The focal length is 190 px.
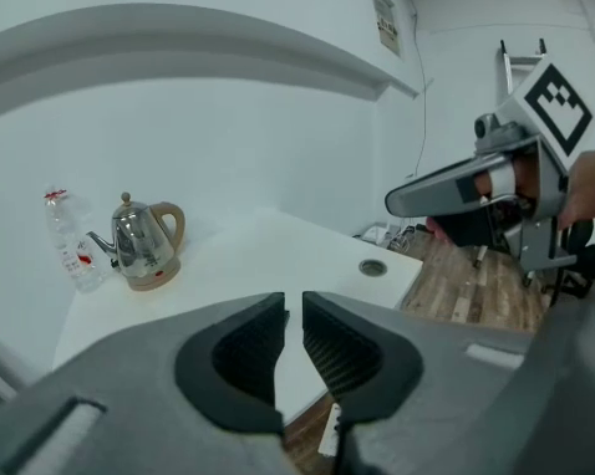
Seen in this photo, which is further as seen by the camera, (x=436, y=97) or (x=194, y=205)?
(x=436, y=97)

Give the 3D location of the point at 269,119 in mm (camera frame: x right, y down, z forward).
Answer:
(-116, -480, 671)

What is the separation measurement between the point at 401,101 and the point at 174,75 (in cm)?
166.1

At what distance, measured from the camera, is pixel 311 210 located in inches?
38.55

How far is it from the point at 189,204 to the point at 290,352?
0.55 meters

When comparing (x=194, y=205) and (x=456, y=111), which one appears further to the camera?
(x=456, y=111)

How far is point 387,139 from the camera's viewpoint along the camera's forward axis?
127.7 centimetres

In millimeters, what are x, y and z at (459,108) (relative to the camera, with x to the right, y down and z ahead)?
(1485, -1085, 1123)

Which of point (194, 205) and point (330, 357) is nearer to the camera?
point (330, 357)

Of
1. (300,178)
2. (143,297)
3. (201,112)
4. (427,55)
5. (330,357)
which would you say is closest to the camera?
(330,357)

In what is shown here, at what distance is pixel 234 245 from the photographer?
60.7 cm

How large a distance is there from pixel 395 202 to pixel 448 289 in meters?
1.65

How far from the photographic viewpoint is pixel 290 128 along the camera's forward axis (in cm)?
74.8

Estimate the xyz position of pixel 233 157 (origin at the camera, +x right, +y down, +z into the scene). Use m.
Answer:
(-0.239, -0.292, 0.630)

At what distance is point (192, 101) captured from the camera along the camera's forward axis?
0.47m

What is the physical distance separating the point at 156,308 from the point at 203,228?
0.34 metres

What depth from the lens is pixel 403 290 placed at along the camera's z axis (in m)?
0.37

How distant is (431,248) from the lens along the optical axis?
1746 mm

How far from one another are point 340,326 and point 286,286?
0.35 m

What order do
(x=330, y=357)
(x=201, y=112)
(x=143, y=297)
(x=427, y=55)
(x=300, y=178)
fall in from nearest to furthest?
(x=330, y=357), (x=143, y=297), (x=201, y=112), (x=300, y=178), (x=427, y=55)

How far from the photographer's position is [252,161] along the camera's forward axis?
68.2 cm

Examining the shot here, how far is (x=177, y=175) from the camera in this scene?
52.8 cm

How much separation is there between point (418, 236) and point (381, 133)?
129.9 cm
